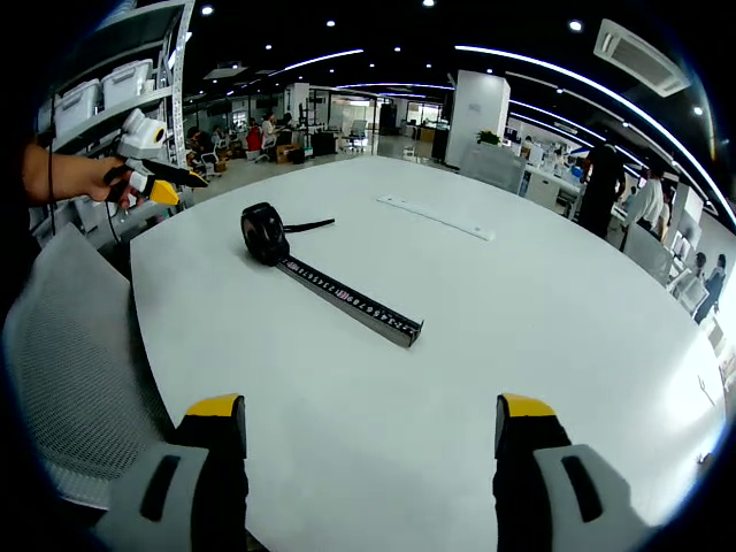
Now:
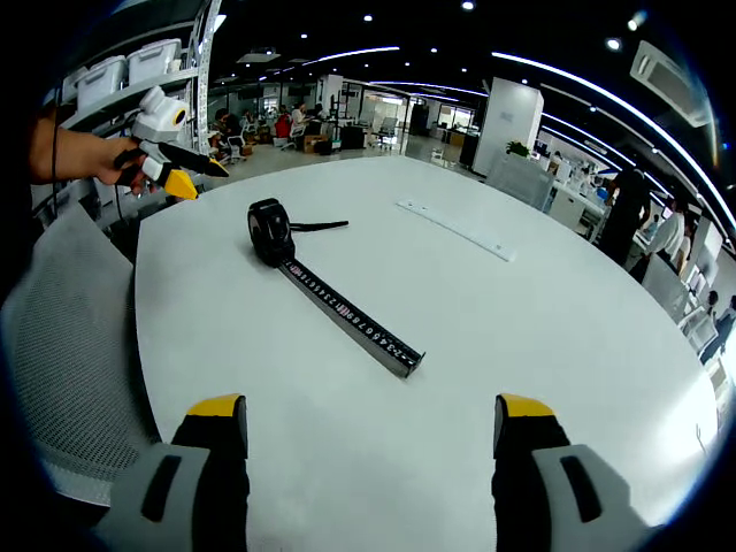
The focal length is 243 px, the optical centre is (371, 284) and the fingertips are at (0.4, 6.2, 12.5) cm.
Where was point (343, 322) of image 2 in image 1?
[344, 305]
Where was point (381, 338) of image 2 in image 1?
[381, 314]
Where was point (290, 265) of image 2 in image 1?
[286, 262]
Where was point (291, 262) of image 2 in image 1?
[287, 259]
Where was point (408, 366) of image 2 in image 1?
[410, 335]
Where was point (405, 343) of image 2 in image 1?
[404, 317]
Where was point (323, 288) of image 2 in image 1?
[321, 278]
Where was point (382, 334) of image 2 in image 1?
[382, 310]
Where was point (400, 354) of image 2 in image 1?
[401, 326]
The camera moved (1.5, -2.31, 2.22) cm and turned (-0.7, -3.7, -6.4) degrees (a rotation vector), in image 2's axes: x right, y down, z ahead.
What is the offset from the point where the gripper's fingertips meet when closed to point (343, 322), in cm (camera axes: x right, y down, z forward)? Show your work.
Same point in image 1: (344, 305)
Lens distortion: small
Corrected for the turn = (344, 305) rotated by (0.7, 3.7, 6.4) degrees = (358, 300)
Disparity in y = 300 − 322 = -22 px
Pixels from centre = 300 − 284 = 16 px
Depth = (focal length × move down − pixels from centre × move ahead) / disparity = (243 × (-2.31) − 16 × 2.22) / (-22) = (-561.33 − 35.52) / (-22) = -596.85 / (-22) = 27.1 cm
Right of the camera = (x − centre x) × depth / focal length = (343 − 371) × 27.1 / 243 = -3.1 cm
Down from the camera = (y − centre y) × depth / focal length = (322 − 284) × 27.1 / 243 = 4.2 cm
From the fingertips = (right, down, depth) − fingertips = (-3.1, 4.2, 27.1) − (0.4, 6.2, 12.5) = (-3.5, -2.0, 14.6) cm
Would closing now pinch that exact spot? no
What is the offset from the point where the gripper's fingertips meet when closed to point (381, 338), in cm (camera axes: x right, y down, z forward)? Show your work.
Same point in image 1: (381, 314)
Lens distortion: small
Corrected for the turn = (381, 314) rotated by (0.7, 3.7, 6.4) degrees = (393, 313)
Disparity in y = 313 − 338 = -25 px
Pixels from centre = 313 − 284 = 29 px
Depth = (focal length × move down − pixels from centre × move ahead) / disparity = (243 × (-2.31) − 29 × 2.22) / (-25) = (-561.33 − 64.38) / (-25) = -625.71 / (-25) = 25.0 cm
Right of the camera = (x − centre x) × depth / focal length = (381 − 371) × 25.0 / 243 = 1.0 cm
Down from the camera = (y − centre y) × depth / focal length = (338 − 284) × 25.0 / 243 = 5.6 cm
From the fingertips = (right, down, depth) − fingertips = (1.0, 5.6, 25.0) − (0.4, 6.2, 12.5) = (0.6, -0.6, 12.5) cm
Would closing now pinch that exact spot? no
